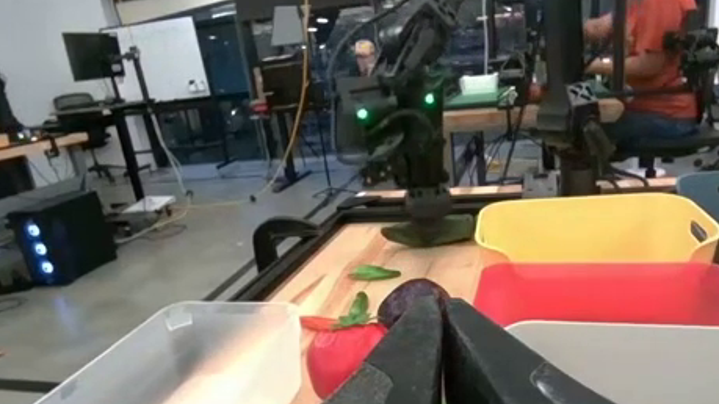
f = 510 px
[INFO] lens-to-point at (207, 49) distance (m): 4.77
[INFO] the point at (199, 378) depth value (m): 0.44
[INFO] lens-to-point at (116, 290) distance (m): 3.19
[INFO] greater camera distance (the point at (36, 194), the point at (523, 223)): point at (36, 194)
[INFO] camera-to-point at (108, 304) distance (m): 2.99
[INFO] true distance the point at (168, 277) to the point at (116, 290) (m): 0.30
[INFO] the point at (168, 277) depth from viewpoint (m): 3.29
